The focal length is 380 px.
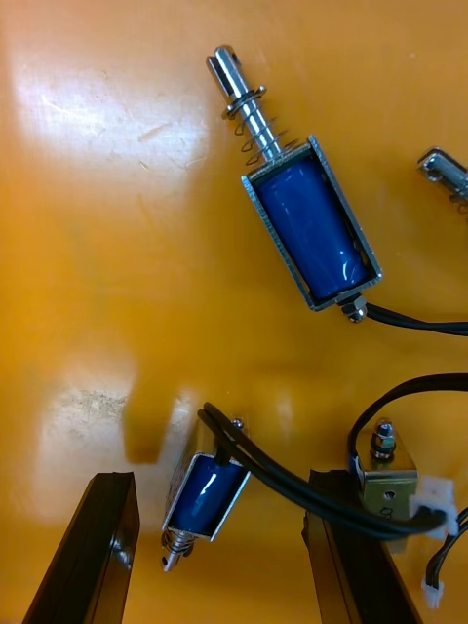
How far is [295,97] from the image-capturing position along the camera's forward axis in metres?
0.08

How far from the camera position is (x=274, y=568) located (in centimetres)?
12.6

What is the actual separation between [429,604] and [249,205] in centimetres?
14.0

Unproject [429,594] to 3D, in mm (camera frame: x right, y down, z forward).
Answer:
(66, 94, 122)

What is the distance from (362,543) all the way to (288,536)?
5.2 cm

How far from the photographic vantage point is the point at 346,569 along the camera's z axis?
7.1 cm

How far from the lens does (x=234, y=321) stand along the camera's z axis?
0.10 metres

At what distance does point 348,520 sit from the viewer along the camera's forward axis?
0.08 m

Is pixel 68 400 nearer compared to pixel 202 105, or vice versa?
pixel 202 105

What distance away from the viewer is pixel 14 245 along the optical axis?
8.9cm

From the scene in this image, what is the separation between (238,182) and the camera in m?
0.08

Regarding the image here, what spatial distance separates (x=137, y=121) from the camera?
8.0 centimetres

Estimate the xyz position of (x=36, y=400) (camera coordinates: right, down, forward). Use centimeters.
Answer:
(-5.2, 2.7, 10.4)

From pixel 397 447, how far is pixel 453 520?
37 millimetres

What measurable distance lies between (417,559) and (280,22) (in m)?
0.15

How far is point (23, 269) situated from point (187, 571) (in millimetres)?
111

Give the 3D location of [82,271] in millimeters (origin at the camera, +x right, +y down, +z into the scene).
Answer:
(-34, -7, 91)

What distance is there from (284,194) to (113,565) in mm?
82

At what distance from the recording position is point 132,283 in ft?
0.30

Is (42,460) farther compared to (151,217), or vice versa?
(42,460)
